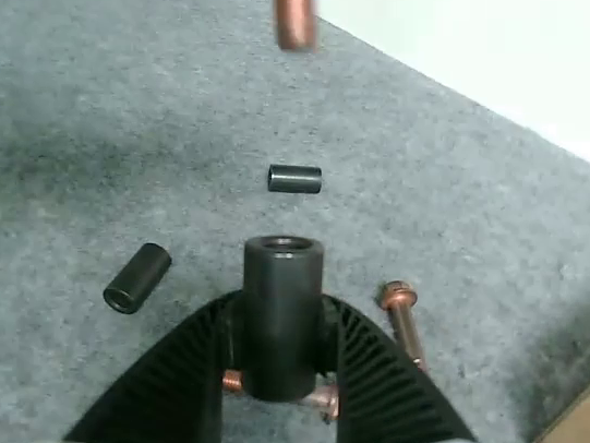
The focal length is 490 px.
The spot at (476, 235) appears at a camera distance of three hundred twenty-five millimetres.
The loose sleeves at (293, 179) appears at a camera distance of three hundred seventeen millimetres.
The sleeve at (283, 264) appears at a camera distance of one hundred thirteen millimetres.
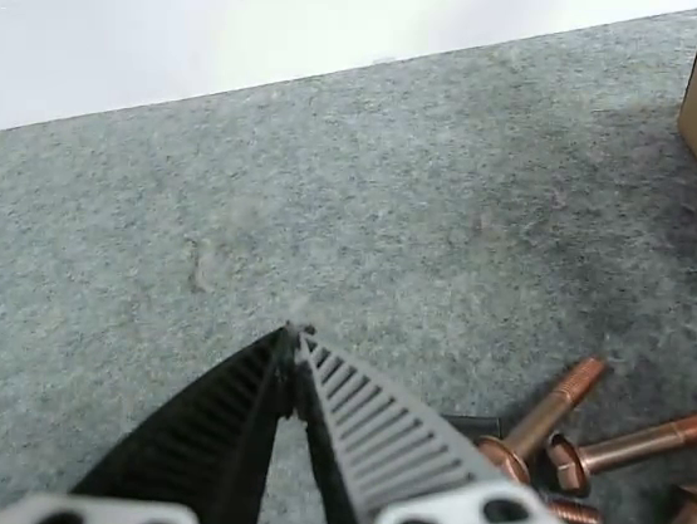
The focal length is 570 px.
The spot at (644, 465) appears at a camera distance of one hundred ninety-five millimetres.
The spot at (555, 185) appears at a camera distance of three hundred five millimetres.
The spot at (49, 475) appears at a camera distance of two hundred twenty-six millimetres.
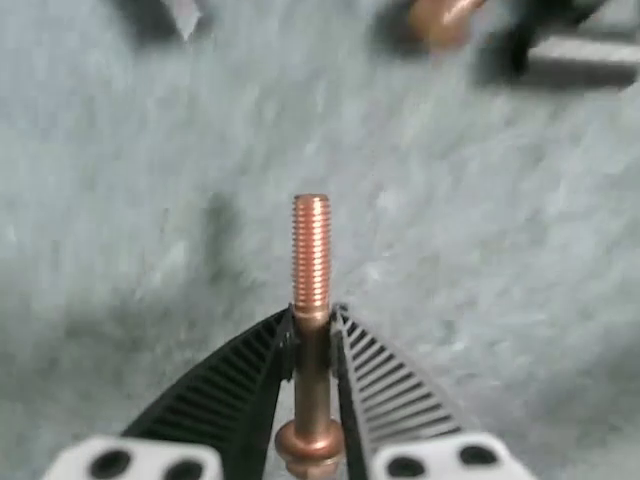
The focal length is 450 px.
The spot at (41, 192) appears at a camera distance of one hundred forty-nine millimetres.
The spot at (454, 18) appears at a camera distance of one hundred twenty-six millimetres.
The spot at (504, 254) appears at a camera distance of one hundred sixty-seven millimetres.
